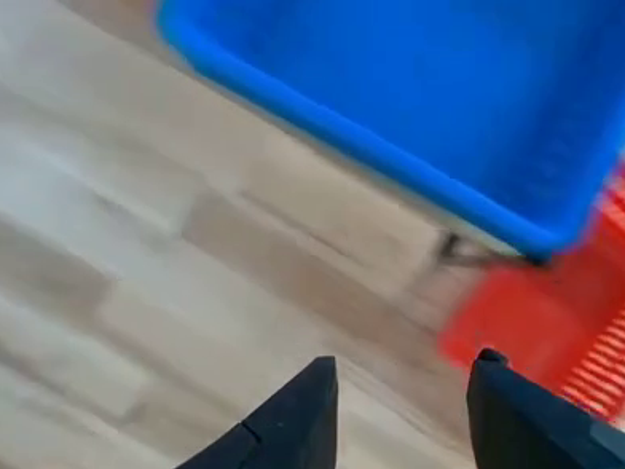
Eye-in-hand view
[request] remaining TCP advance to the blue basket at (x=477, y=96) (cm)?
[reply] approximately 10 centimetres
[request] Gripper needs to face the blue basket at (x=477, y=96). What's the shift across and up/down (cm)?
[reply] right: 3 centimetres / up: 6 centimetres
